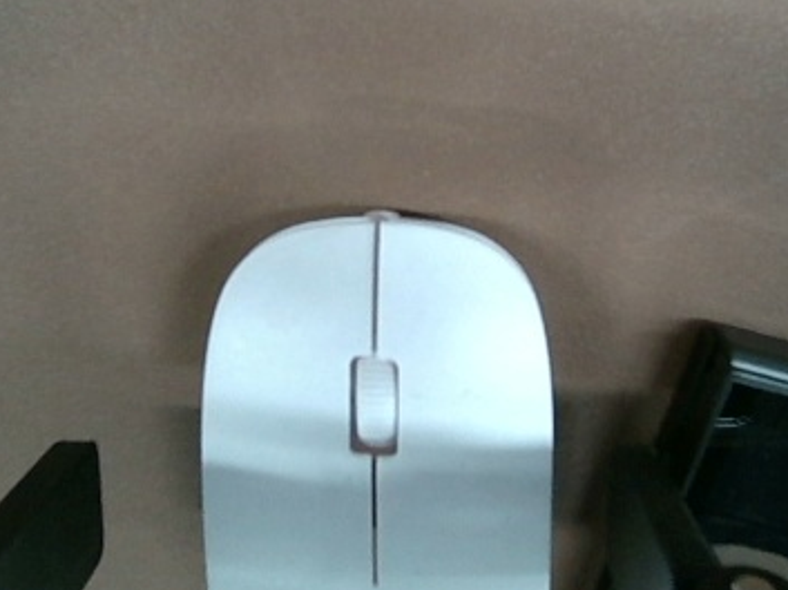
In the image from the wrist camera, what shift lines the gripper up on the white mouse at (376, 463)? Answer in a sentence.
The offset is 0.005 metres right and 0.019 metres up.
